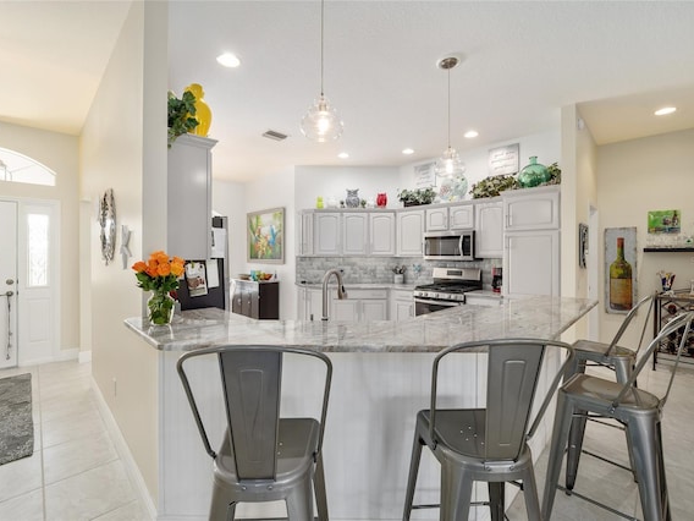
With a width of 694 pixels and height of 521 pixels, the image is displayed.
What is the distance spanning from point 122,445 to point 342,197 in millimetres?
4599

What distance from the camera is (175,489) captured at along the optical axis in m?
1.69

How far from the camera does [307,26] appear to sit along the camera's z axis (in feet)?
7.70

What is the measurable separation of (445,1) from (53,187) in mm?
4857

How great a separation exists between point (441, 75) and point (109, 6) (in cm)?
240

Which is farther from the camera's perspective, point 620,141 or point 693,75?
point 620,141

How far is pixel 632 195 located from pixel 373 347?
4943 mm

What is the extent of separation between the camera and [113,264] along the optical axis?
252cm

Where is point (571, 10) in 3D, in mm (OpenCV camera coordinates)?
(1387, -1547, 2208)

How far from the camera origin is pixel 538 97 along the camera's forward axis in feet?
11.2

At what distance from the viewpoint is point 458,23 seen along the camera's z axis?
233cm

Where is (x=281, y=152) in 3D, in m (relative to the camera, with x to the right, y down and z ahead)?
(-0.97, -1.61, 5.26)

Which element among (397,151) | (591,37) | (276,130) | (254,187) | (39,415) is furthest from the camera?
(254,187)

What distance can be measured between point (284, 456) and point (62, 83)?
12.5 ft

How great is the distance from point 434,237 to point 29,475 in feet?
15.4

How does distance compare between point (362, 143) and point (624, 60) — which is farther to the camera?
point (362, 143)

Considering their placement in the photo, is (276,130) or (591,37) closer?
(591,37)

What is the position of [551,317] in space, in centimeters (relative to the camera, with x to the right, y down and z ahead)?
(118, 33, 206)

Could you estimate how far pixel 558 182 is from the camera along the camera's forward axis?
13.1 feet

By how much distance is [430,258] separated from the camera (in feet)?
17.1

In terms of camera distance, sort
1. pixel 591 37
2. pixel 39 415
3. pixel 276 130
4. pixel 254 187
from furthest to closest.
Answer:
pixel 254 187 → pixel 276 130 → pixel 39 415 → pixel 591 37

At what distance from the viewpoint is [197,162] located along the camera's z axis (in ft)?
7.36

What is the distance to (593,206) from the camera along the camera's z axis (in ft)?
14.7
